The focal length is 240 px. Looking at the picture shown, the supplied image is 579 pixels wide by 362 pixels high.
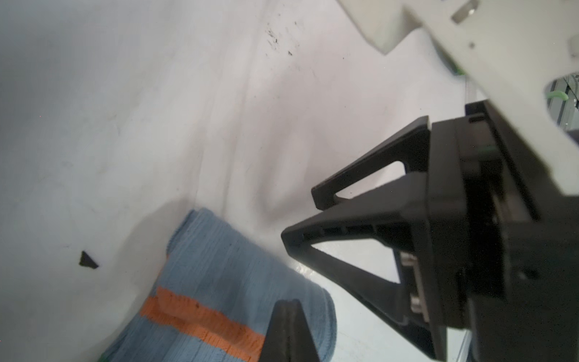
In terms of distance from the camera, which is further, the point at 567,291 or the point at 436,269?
the point at 436,269

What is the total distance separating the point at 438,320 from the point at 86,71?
0.194 metres

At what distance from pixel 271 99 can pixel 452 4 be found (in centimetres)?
12.3

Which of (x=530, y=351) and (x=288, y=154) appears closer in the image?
(x=530, y=351)

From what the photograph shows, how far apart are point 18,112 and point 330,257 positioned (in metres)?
0.167

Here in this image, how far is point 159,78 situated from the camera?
14.4 cm

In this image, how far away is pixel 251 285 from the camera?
0.399ft

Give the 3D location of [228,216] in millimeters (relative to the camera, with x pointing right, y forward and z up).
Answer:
(-38, 149, -20)

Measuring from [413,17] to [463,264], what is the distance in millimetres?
66

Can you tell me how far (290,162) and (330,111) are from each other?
54 millimetres

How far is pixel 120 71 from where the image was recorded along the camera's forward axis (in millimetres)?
136

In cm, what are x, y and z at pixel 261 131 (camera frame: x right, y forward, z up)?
(-1.9, 16.4, 3.1)

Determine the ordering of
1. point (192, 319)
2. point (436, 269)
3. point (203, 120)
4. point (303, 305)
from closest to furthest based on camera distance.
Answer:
1. point (436, 269)
2. point (192, 319)
3. point (303, 305)
4. point (203, 120)

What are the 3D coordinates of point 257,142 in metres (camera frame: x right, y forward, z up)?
(-0.022, 0.162, 0.024)

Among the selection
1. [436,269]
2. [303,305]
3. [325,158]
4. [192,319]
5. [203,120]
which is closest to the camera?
[436,269]

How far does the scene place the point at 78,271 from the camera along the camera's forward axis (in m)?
0.119

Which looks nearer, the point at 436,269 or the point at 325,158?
the point at 436,269

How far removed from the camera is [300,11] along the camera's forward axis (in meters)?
0.190

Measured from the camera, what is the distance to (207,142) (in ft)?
0.490

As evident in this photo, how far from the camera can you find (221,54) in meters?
0.160

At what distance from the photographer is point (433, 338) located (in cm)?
8.9

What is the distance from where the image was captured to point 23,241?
0.370ft

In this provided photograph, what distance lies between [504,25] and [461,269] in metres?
0.062
